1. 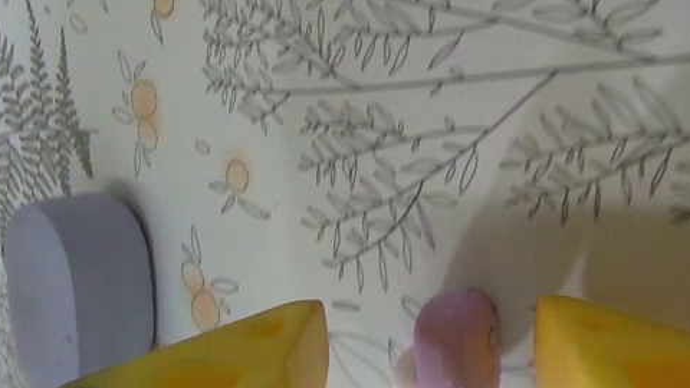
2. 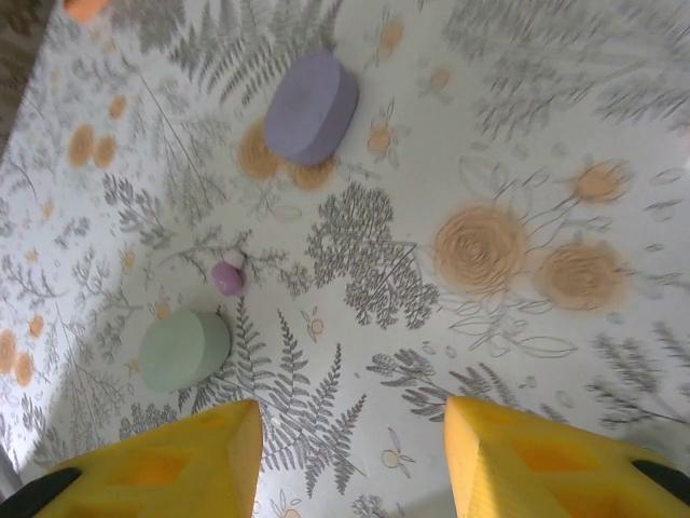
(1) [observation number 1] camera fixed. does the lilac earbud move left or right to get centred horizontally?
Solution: Left.
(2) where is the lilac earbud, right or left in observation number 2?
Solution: Left.
